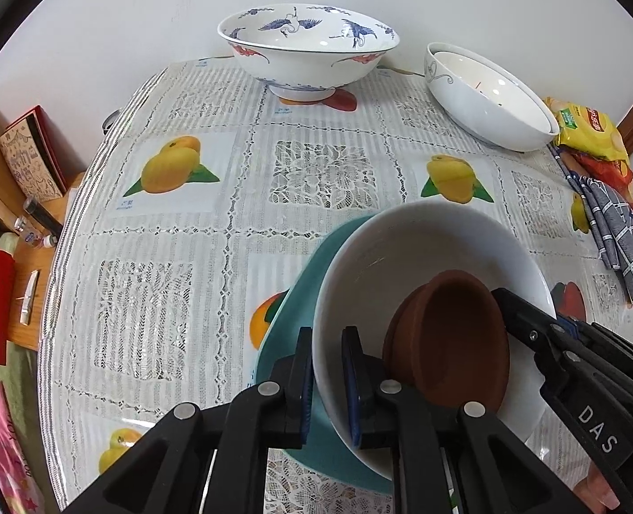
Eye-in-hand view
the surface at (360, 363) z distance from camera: 8.6 cm.
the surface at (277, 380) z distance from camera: 8.3 cm.
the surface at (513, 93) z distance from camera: 27.1 cm.
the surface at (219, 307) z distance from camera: 15.9 cm.
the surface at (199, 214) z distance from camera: 18.3 cm.
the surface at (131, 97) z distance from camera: 25.1 cm.
